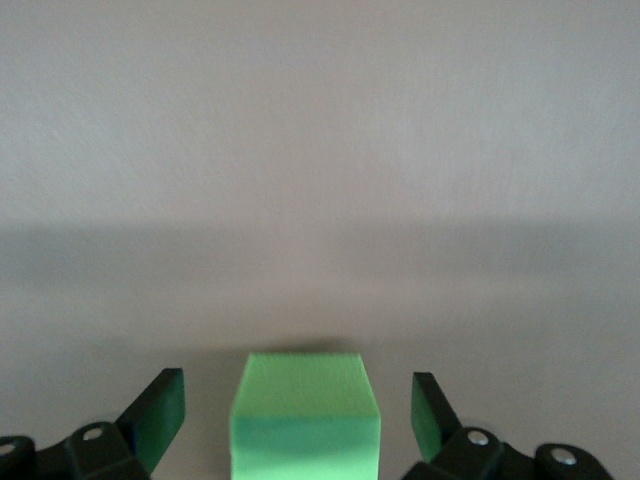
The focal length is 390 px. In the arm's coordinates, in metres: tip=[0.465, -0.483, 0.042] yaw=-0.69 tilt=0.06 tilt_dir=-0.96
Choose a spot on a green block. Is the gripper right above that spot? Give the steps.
Green block: at (305, 411)
Where the gripper would land: (298, 390)
Error right in the picture ~ 0.003 m
Error up in the picture ~ 0.000 m
Picture right, in the arm's axes = (cos(yaw), sin(yaw)) = (cos(-0.69), sin(-0.69)) = (0.771, -0.637)
Picture up, in the arm's axes = (-sin(yaw), cos(yaw)) = (0.637, 0.771)
Move = error right * picture right + error up * picture up = 0.003 * (0.771, -0.637) + 0.000 * (0.637, 0.771) = (0.002, -0.002) m
New position = tip + move = (0.465, -0.483) + (0.002, -0.002) = (0.467, -0.485) m
Length of the move = sqrt(0.002**2 + (-0.002)**2) = 0.003 m
Lined up (within 0.02 m)? 0.003 < 0.02, so yes
